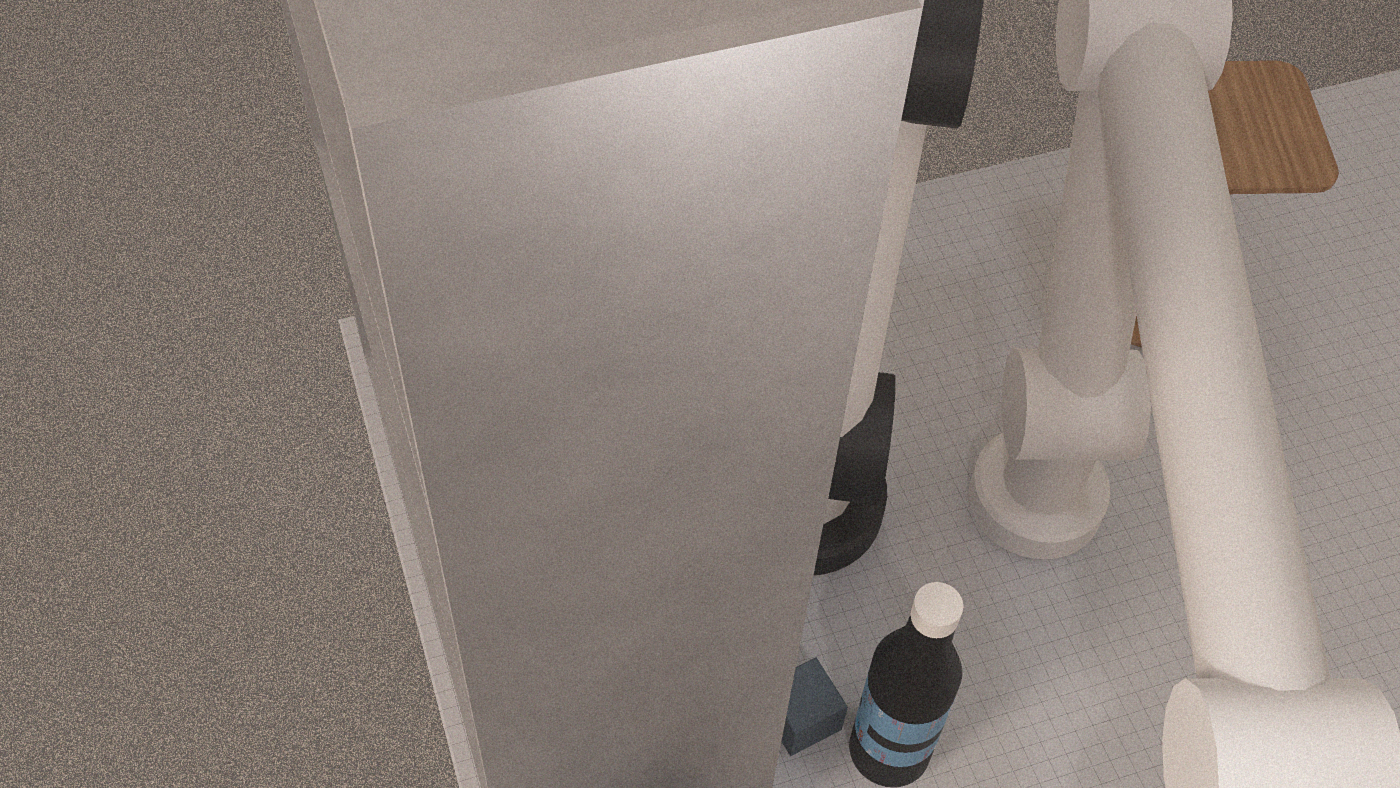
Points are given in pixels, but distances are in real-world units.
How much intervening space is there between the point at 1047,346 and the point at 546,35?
2.362 feet

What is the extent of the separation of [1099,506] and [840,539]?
0.681 feet

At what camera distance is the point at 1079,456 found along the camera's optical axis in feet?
3.85

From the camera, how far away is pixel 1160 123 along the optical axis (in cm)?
95.5

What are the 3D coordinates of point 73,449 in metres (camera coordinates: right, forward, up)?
(-0.928, 2.392, -0.082)

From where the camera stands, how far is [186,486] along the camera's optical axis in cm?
236.3

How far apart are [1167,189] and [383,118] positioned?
0.59 meters

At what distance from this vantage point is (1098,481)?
4.188ft

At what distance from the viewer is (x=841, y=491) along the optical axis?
1.17 m

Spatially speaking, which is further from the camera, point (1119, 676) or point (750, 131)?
point (1119, 676)

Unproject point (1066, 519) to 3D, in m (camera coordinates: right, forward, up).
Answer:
(0.285, 1.256, -0.098)

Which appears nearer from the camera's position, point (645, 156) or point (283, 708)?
point (645, 156)

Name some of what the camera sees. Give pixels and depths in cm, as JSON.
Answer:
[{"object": "block", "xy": [812, 708], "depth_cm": 115.0}]

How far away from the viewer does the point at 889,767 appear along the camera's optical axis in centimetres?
113.6

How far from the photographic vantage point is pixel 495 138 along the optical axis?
1.615 feet

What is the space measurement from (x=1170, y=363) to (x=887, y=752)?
1.227 feet

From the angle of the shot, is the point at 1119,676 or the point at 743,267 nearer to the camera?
the point at 743,267

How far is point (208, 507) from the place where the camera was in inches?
92.29
